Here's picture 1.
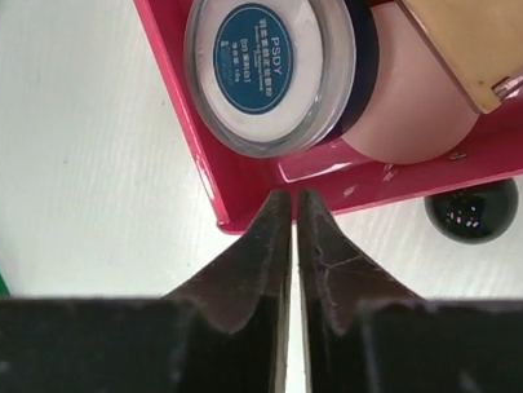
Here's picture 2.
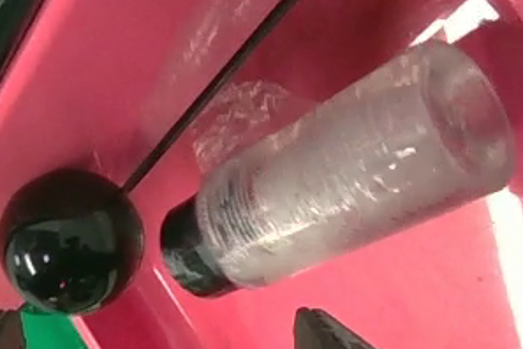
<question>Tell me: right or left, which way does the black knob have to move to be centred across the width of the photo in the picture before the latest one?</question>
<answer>Left.</answer>
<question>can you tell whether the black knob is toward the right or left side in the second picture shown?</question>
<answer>Left.</answer>
